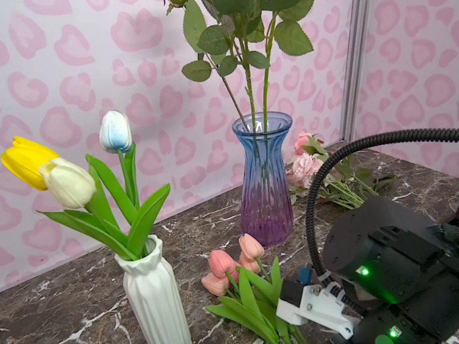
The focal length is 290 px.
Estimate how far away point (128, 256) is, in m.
0.30
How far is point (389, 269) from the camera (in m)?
0.22
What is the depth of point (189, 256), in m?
0.58
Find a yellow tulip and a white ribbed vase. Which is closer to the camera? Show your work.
Yellow tulip: pixel (28, 154), depth ~ 23.5 cm
White ribbed vase: pixel (151, 288), depth ~ 31.9 cm
Depths: 23.5 < 31.9
Closer: yellow tulip
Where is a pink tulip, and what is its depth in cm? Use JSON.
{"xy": [216, 284], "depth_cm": 47.6}
